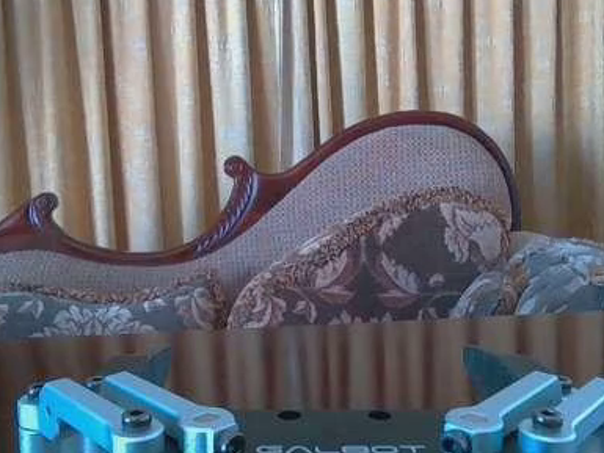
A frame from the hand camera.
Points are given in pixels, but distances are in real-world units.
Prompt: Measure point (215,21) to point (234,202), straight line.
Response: 0.81 metres

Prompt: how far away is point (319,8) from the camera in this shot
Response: 2.24 metres

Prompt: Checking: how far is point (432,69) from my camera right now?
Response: 2.30 metres

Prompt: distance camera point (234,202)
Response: 1.77 metres

